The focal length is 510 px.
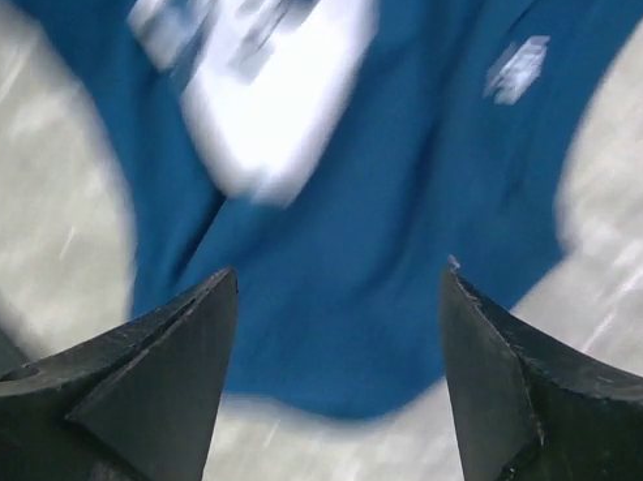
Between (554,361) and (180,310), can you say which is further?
(180,310)

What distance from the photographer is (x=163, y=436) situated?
96 millimetres

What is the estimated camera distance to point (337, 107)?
25.0cm

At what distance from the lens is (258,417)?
0.338 metres

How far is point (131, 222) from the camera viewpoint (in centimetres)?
32.9

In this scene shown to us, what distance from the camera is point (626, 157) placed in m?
0.261

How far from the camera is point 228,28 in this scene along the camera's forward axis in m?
0.247

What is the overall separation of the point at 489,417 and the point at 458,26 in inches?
8.32

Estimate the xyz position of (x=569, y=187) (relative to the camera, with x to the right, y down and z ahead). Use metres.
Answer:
(0.135, -0.029, 0.270)

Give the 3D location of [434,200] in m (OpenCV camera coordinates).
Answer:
(0.062, -0.022, 0.276)

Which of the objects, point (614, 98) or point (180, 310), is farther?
point (614, 98)

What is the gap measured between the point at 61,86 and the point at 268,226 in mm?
165

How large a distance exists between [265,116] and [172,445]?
0.181m

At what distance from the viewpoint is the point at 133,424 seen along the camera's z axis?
84mm

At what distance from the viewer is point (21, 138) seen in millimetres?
333

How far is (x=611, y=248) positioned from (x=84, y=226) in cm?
31.8

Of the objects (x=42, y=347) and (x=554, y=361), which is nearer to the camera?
(x=554, y=361)

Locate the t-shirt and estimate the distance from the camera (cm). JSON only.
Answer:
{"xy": [448, 144], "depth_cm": 27.0}
